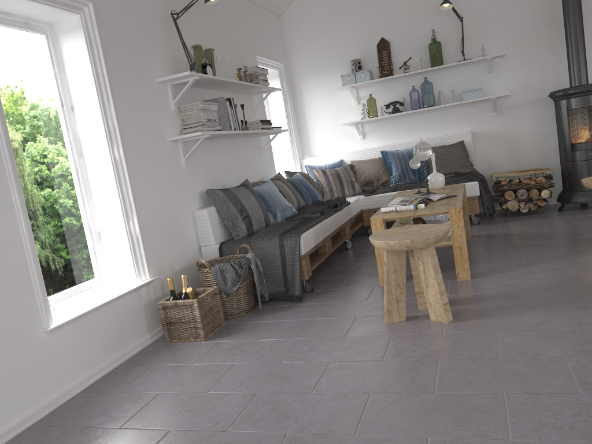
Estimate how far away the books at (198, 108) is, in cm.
389.9
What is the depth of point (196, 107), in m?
3.886
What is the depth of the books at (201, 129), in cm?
390.2
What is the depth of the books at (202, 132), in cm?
391.2
